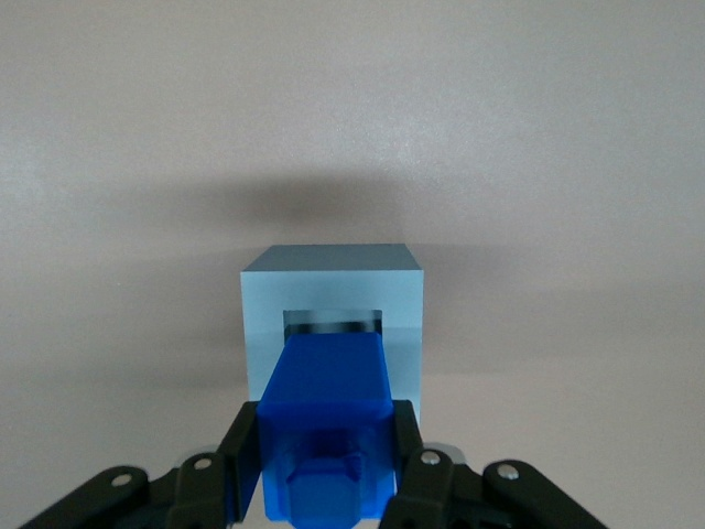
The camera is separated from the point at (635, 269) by 29.3 cm.
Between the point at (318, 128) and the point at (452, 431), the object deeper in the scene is the point at (452, 431).
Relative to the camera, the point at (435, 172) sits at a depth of 28.0 cm.
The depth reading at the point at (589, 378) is 30.9 cm.
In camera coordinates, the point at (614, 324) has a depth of 30.1 cm.
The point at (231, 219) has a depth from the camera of 28.5 cm.
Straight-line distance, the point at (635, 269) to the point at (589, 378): 8.5 cm.
